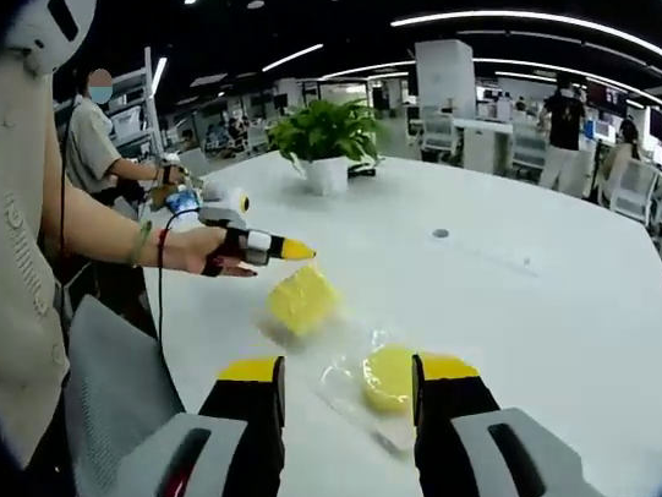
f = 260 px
Ranking point x=224, y=189 and point x=208, y=135 by distance from the camera, which comes out farther? Return JSON.

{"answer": "point x=208, y=135"}

Point x=224, y=189 is how far from point x=408, y=289 in centimetres? No need to be exact. Return JSON.

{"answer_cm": 34}

Say the depth of point x=408, y=289. Report lengths in centimetres. No need to be exact. Return JSON.

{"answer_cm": 43}

Could you check which is nearer to the camera, point x=224, y=175 or point x=439, y=129? Return JSON.

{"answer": "point x=224, y=175"}

Is point x=360, y=228 more distant from the camera than 30 cm? Return JSON.

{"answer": true}

What is the depth value of point x=382, y=362 in centimetres? No need to be exact. Return JSON.

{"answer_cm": 27}

Give an estimate of the distance between point x=360, y=228 and point x=439, y=129. Report lengths in centimetres. No need to be exact. Return JSON.

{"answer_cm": 297}

